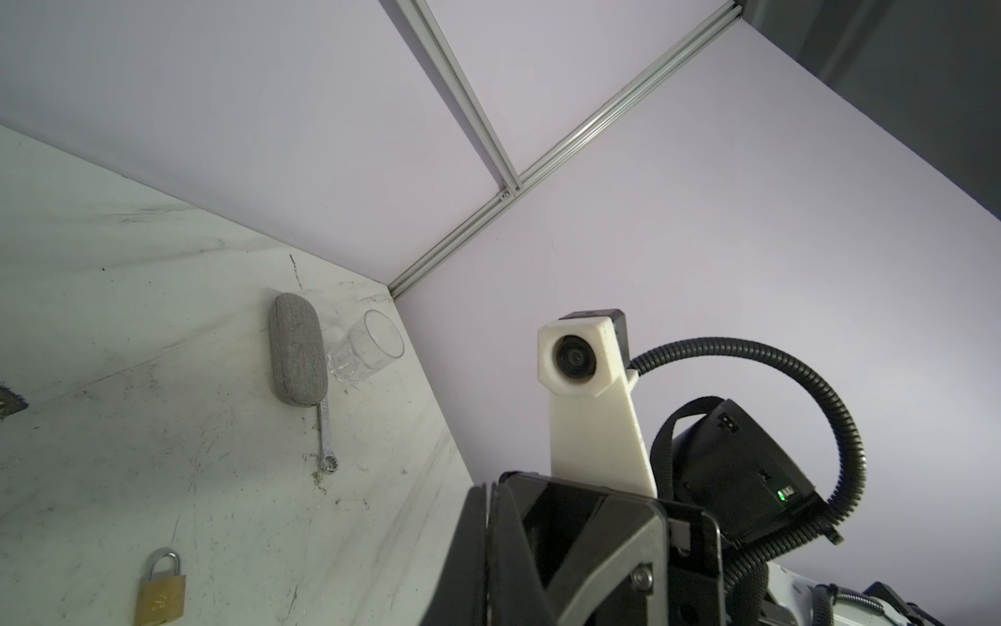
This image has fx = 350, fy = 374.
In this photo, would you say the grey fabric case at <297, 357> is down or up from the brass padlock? up
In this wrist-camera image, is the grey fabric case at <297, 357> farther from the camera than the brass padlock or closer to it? farther
